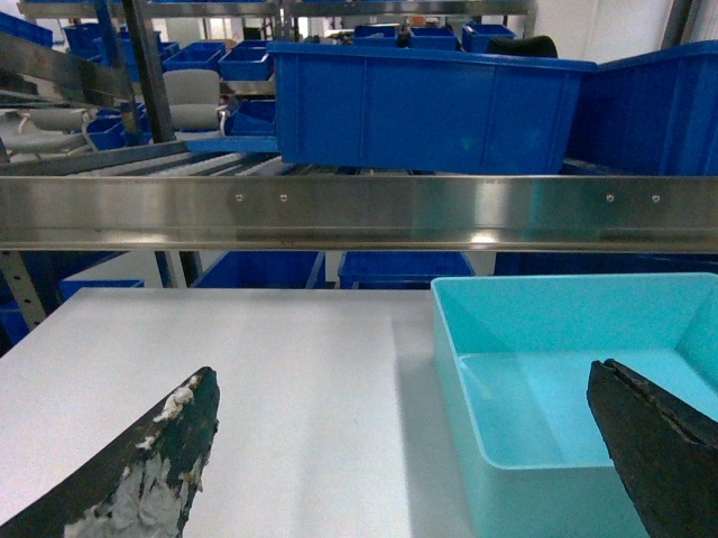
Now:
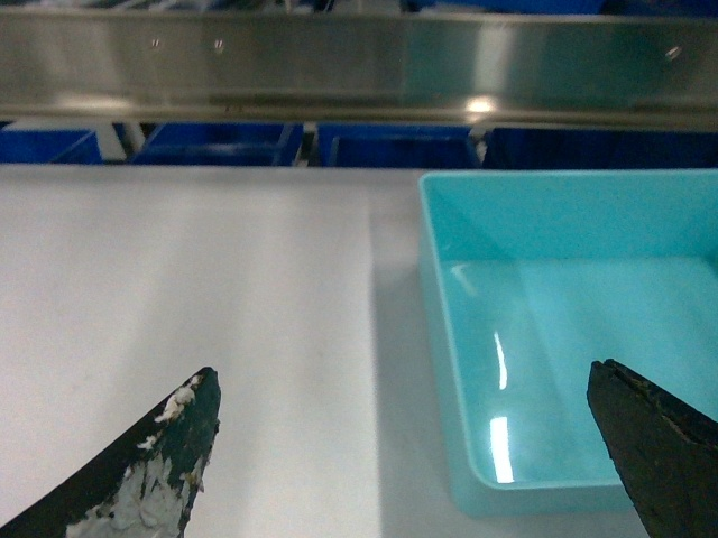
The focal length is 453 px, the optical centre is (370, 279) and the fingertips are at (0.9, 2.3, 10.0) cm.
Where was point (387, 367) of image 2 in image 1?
[412, 431]
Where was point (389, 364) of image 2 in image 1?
[414, 430]
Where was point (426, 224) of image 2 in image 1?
[440, 316]
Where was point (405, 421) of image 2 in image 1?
[430, 472]
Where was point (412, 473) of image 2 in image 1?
[438, 510]
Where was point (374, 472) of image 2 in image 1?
[404, 510]
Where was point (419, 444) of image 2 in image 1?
[442, 488]
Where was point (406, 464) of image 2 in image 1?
[433, 505]
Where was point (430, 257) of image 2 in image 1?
[445, 341]
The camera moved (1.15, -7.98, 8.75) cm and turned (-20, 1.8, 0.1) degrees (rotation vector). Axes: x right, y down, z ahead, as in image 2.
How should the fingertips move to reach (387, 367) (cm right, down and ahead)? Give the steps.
Same point in image 1: (412, 431)
Lens distortion: small
With the camera's turn undone = (412, 431) rotated by (20, -1.8, -0.1) degrees = (396, 267)
Parallax in y = 267 - 367 = -100 px
Pixels from centre = 267 - 279 = -12 px
Depth = (focal length * move down - pixels from centre * move ahead) / parallax = (453 * (-7.98) - (-12) * 8.75) / (-100) = (-3614.94 - (-105)) / (-100) = -3509.94 / (-100) = 35.1 cm
Right of the camera = (x - centre x) * depth / focal length = (387 - 370) * 35.1 / 453 = 1.3 cm
Down from the camera = (y - centre y) * depth / focal length = (367 - 279) * 35.1 / 453 = 6.8 cm
Offset = (right, down, depth) - fingertips = (1.3, 6.8, 35.1) - (0.9, 2.3, 10.0) = (0.4, 4.5, 25.1) cm
If I closed now, would that point be between the fingertips? no
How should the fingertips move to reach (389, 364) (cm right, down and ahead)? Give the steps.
Same point in image 1: (414, 430)
Lens distortion: small
With the camera's turn undone = (414, 430) rotated by (20, -1.8, -0.1) degrees = (398, 266)
Parallax in y = 266 - 364 = -98 px
Pixels from centre = 266 - 279 = -13 px
Depth = (focal length * move down - pixels from centre * move ahead) / parallax = (453 * (-7.98) - (-13) * 8.75) / (-98) = (-3614.94 - (-113.75)) / (-98) = -3501.19 / (-98) = 35.7 cm
Right of the camera = (x - centre x) * depth / focal length = (389 - 370) * 35.7 / 453 = 1.5 cm
Down from the camera = (y - centre y) * depth / focal length = (364 - 279) * 35.7 / 453 = 6.7 cm
Offset = (right, down, depth) - fingertips = (1.5, 6.7, 35.7) - (0.9, 2.3, 10.0) = (0.6, 4.4, 25.7) cm
If I closed now, would that point be between the fingertips? no
